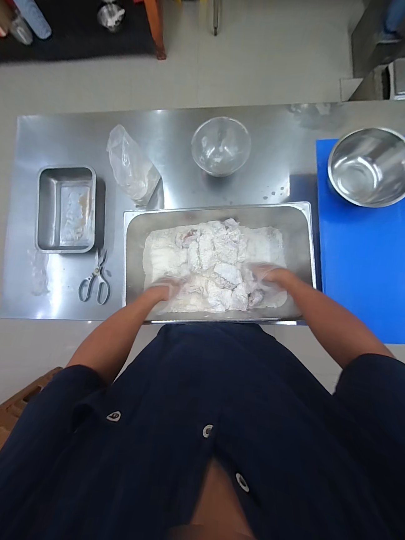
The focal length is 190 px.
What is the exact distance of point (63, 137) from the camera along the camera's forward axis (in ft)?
2.679

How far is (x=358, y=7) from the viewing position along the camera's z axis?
1.263 metres

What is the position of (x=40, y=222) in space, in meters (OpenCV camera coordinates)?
(-0.564, -0.165, 0.653)

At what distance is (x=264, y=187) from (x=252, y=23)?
5.580 feet

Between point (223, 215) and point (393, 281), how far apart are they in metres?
0.740

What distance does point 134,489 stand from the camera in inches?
6.25

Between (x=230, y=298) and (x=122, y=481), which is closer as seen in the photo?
(x=122, y=481)

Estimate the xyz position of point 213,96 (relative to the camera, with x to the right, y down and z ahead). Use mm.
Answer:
(96, -1535, 1658)

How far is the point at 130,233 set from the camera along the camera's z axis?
1.781ft

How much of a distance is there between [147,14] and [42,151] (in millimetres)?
1407

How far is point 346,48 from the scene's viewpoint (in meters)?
1.375

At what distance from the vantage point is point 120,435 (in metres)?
0.200

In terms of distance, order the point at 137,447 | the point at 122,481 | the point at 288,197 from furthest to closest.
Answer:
1. the point at 288,197
2. the point at 137,447
3. the point at 122,481

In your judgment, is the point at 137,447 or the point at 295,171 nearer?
the point at 137,447

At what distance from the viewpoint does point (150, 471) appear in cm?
16.9

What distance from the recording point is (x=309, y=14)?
1.335 m

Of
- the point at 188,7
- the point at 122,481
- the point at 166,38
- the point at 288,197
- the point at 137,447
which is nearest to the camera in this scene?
the point at 122,481

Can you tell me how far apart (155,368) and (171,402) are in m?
0.090

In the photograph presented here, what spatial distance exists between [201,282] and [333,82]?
2.032 metres

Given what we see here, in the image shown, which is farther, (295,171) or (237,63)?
(237,63)

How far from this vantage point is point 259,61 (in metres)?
1.532

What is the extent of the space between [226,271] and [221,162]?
0.402 m

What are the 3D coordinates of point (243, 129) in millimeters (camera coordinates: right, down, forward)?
(128, -438, 584)
